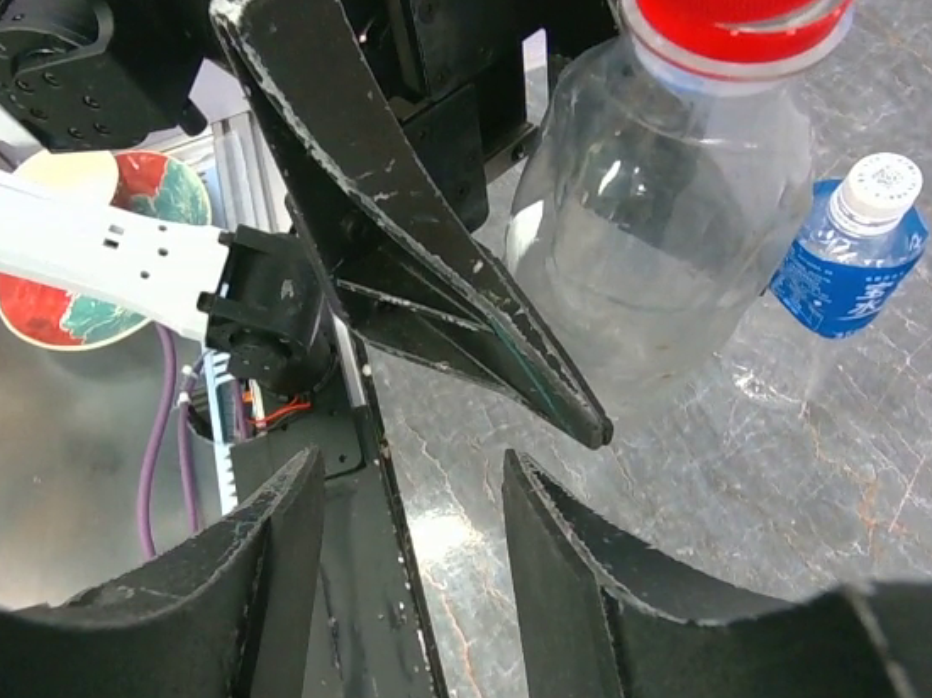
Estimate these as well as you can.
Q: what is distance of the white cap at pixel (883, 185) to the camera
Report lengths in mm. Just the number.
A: 297
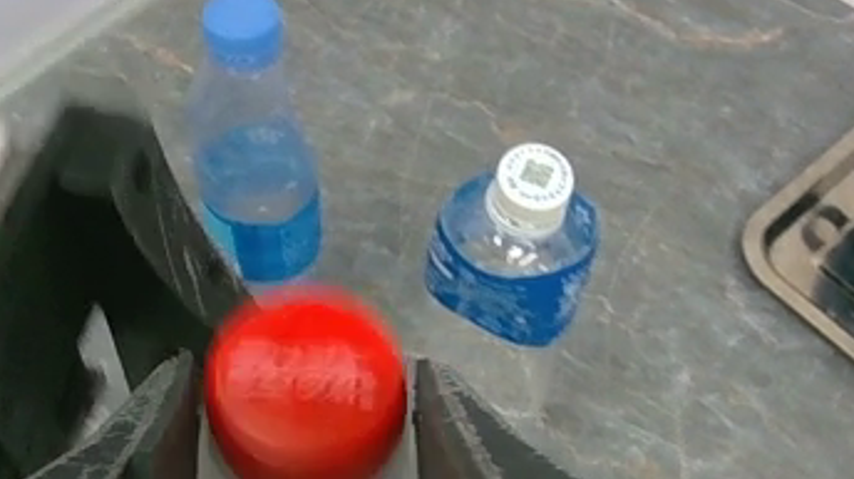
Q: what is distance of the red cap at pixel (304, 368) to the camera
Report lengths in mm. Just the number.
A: 137
